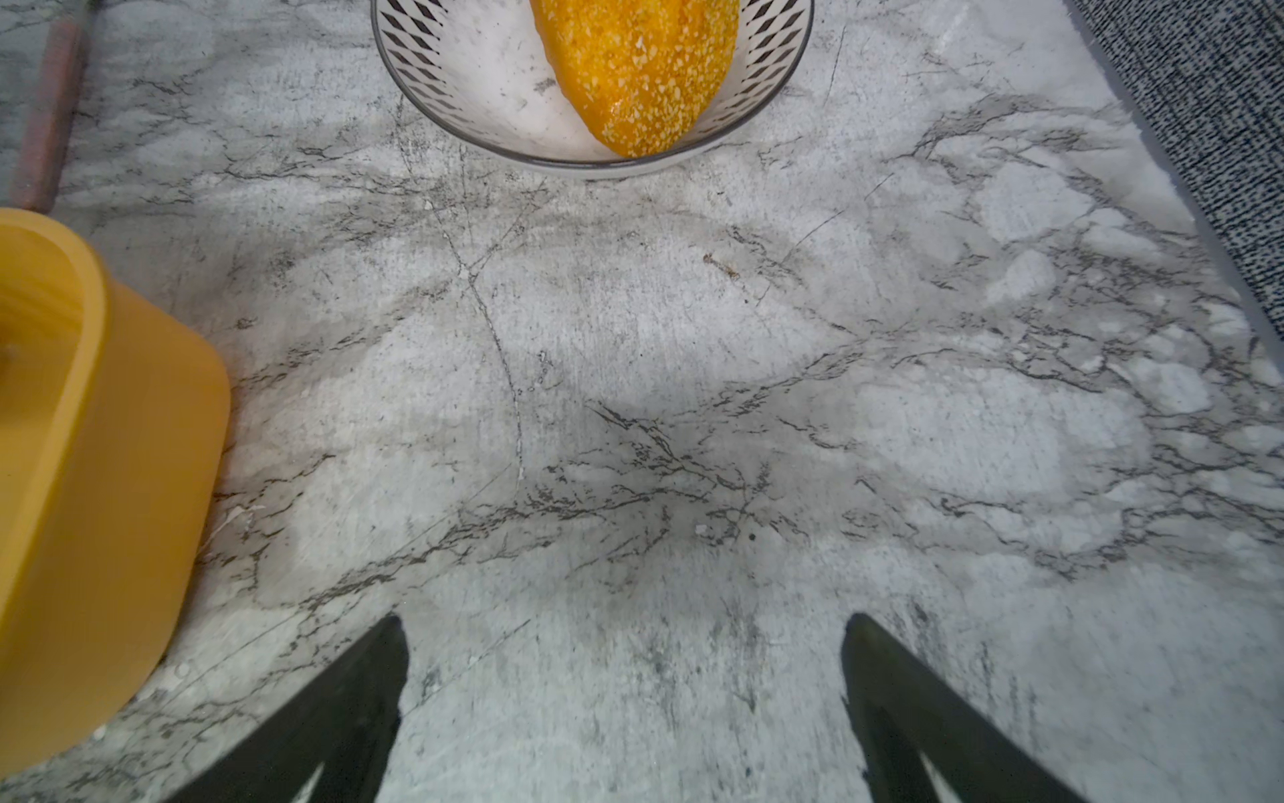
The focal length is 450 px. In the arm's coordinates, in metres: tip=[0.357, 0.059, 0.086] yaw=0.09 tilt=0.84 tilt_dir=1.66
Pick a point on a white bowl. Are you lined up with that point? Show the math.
White bowl: at (757, 98)
Where the gripper would land if it went straight down: (627, 621)
Error right in the picture ≈ 0.055 m
Error up in the picture ≈ 0.196 m
Picture right, in the arm's axes = (cos(yaw), sin(yaw)) = (cos(0.09), sin(0.09)) = (0.996, 0.090)
Picture up, in the arm's axes = (-sin(yaw), cos(yaw)) = (-0.090, 0.996)
Move = error right × picture right + error up × picture up = 0.055 × (0.996, 0.090) + 0.196 × (-0.090, 0.996) = (0.037, 0.200) m
New position = tip + move = (0.357, 0.059) + (0.037, 0.200) = (0.394, 0.259) m
Distance to move = √(0.037² + 0.200²) = 0.203 m
Lined up (within 0.02 m)? 0.203 ≥ 0.02, so no
